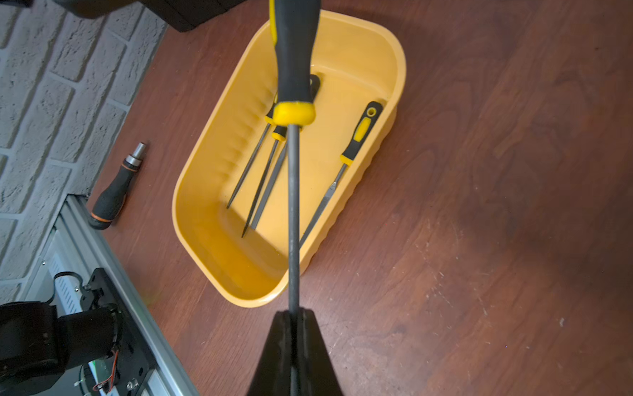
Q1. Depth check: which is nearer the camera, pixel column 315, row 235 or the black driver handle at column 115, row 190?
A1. Pixel column 315, row 235 is nearer the lens.

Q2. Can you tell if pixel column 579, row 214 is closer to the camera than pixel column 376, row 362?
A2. Yep.

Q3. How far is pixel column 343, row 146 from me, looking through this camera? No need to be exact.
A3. Maybe 249 mm.

